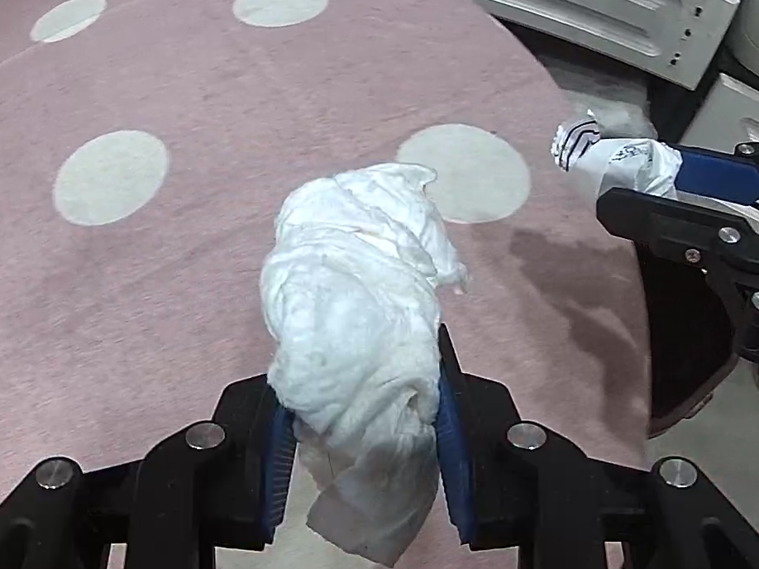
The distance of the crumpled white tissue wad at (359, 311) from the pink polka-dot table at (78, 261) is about 19 cm.
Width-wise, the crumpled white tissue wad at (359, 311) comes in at 3 cm.
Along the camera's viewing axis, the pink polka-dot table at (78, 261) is 22 cm out.
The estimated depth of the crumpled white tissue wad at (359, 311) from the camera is 10 cm.
